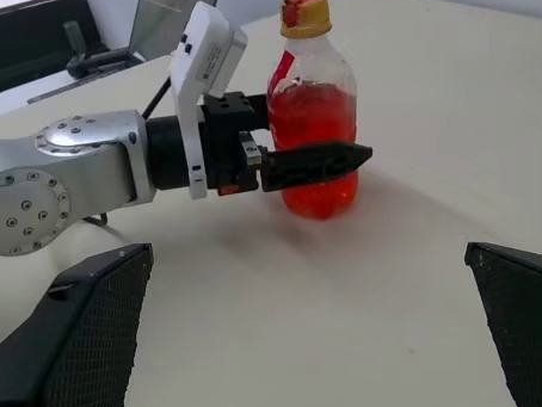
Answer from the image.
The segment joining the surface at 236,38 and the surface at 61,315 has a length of 23.0 cm.
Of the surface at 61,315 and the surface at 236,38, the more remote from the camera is the surface at 236,38.
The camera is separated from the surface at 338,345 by 26.9 cm.
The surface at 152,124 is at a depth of 29.9 cm.
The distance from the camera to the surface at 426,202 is 36.3 cm.
